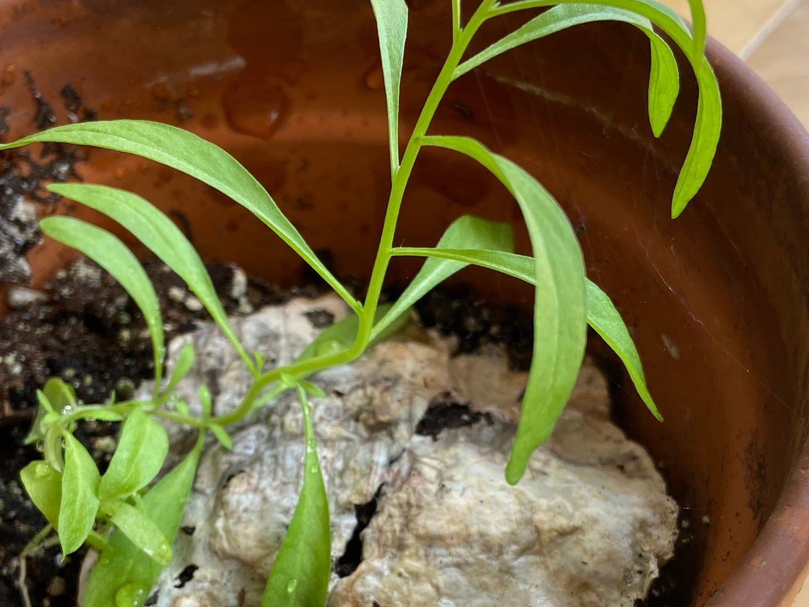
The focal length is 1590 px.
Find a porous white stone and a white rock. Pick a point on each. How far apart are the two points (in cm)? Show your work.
Porous white stone: pixel (421, 492), depth ≈ 30.1 cm
White rock: pixel (515, 530), depth ≈ 29.6 cm
Gap in the image plane ≈ 1.8 cm
Depth gap = 30.1 - 29.6 = 0.5 cm
Total distance = √(gap in the image plane² + depth gap²) = √(1.8² + 0.5²) = 1.9 cm
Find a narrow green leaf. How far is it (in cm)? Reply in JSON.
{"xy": [195, 166], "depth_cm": 26.4}
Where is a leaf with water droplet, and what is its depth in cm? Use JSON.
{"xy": [297, 573], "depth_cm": 28.9}
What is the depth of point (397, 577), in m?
0.296
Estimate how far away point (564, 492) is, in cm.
30.2
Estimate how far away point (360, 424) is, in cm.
31.8
